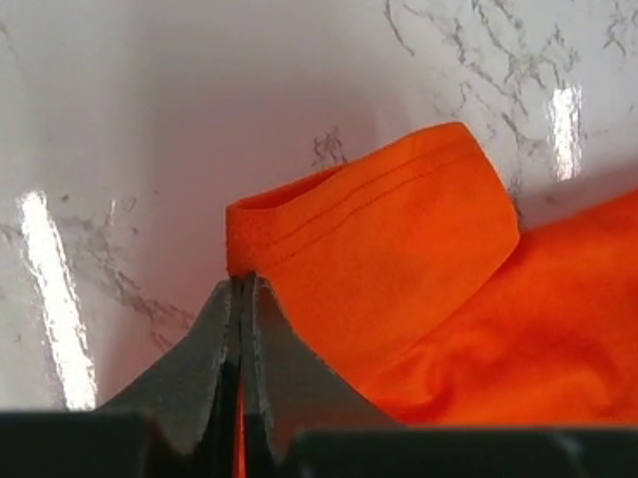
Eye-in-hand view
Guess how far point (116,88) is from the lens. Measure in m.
0.256 m

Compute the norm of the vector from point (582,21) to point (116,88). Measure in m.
0.203 m

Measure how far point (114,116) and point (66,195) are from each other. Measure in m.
0.037 m

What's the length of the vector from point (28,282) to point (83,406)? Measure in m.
0.059 m

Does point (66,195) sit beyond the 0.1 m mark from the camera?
Yep

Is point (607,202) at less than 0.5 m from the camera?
Yep

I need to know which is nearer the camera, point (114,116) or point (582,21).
Point (114,116)

